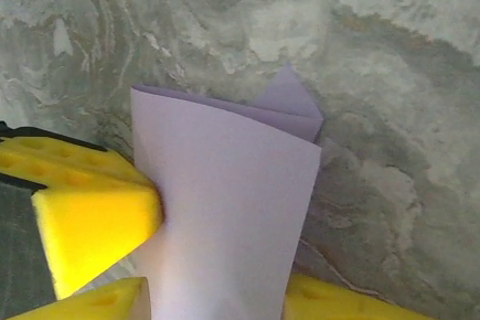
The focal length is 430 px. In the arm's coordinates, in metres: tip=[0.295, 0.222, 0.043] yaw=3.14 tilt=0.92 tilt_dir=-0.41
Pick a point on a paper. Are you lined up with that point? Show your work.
Paper: at (234, 176)
Spot straight below the gripper: (277, 266)
Gap right in the image ≈ -0.015 m
Gap up in the image ≈ 0.020 m
Image right, in the arm's axes = (cos(yaw), sin(yaw)) = (cos(3.14), sin(3.14)) = (-1.000, 0.002)
Image up, in the arm's axes = (-sin(yaw), cos(yaw)) = (-0.002, -1.000)
Move = gap right × image right + gap up × image up = -0.015 × (-1.000, 0.002) + 0.020 × (-0.002, -1.000) = (0.015, -0.020) m
Target = tip + move = (0.295, 0.222) + (0.015, -0.020) = (0.310, 0.202) m
Length of the move = √(0.015² + (-0.020)²) = 0.025 m
Lined up (within 0.02 m)? 0.025 ≥ 0.02, so no
